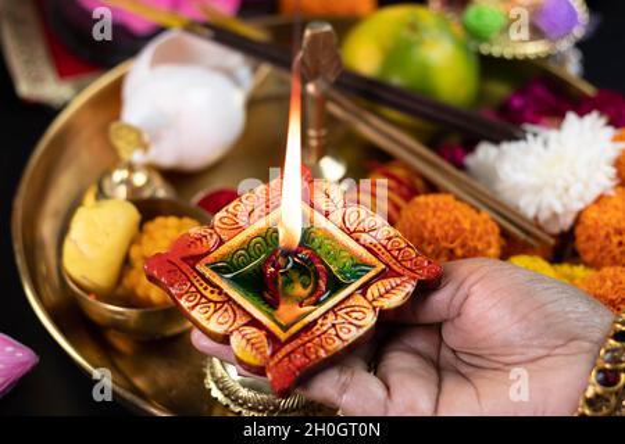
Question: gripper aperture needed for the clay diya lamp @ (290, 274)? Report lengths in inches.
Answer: Around 4.3 inches.

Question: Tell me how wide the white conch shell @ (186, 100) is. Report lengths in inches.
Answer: Around 2.5 inches.

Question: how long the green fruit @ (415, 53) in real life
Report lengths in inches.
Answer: Around 2.8 inches.

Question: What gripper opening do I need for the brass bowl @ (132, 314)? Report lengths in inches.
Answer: Around 2.5 inches.

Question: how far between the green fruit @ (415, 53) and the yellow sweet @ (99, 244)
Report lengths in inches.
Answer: Around 8.2 inches.

